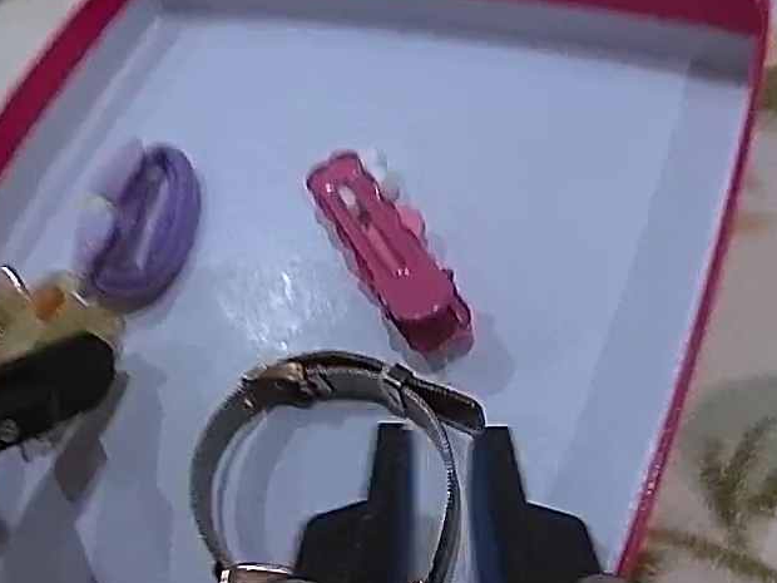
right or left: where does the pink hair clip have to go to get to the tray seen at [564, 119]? Right.
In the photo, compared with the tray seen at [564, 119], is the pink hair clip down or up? Down.
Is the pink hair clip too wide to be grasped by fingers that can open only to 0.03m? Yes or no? No.
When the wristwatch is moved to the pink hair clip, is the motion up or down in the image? Up.
